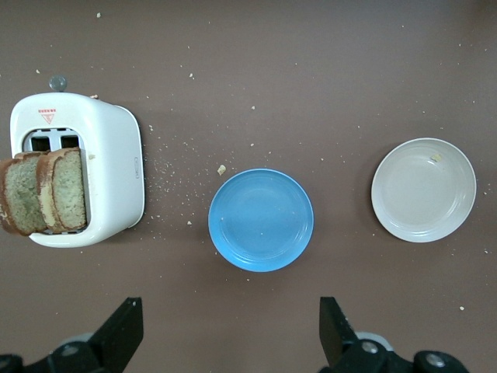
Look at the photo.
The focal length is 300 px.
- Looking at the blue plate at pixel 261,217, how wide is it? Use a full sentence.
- Side to side, the width of the blue plate at pixel 261,217 is about 19.7 cm.
